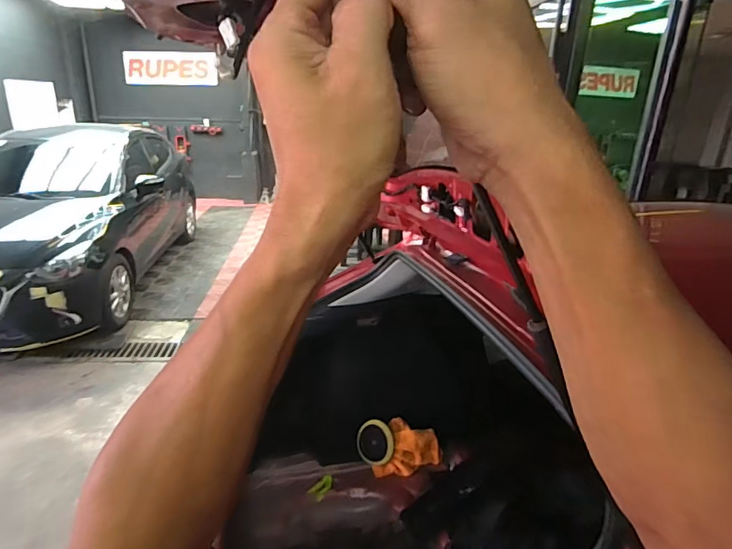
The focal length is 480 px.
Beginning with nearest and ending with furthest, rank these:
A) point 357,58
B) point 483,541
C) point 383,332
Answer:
point 357,58, point 483,541, point 383,332

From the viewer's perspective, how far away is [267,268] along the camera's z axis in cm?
22.7

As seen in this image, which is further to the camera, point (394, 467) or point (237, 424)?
point (394, 467)

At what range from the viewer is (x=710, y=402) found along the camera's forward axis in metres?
0.244

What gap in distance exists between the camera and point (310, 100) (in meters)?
0.205

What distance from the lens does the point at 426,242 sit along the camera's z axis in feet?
4.597

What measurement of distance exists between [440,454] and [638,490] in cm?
150.2

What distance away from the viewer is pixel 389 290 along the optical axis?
1.513 m

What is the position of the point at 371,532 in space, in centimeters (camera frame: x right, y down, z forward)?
(1.3, 84.5, 155.4)

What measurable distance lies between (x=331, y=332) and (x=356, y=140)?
1.717 metres

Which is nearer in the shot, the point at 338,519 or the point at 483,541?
the point at 483,541

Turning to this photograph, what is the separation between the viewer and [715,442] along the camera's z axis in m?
0.243

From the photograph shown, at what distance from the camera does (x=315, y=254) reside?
0.748 feet

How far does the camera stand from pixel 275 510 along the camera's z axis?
1.587 meters

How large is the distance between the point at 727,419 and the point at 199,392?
0.846ft

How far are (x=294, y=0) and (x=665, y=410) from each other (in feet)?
0.861

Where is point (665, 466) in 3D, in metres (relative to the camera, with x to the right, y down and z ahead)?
(0.151, 0.098, 0.254)

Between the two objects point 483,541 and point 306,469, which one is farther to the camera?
point 306,469

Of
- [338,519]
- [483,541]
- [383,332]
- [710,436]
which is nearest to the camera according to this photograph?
[710,436]

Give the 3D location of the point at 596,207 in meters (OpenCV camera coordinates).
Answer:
(0.105, -0.031, 0.230)

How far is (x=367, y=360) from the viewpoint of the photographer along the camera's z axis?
6.028ft

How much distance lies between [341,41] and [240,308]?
13.0cm

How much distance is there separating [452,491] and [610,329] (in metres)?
1.481
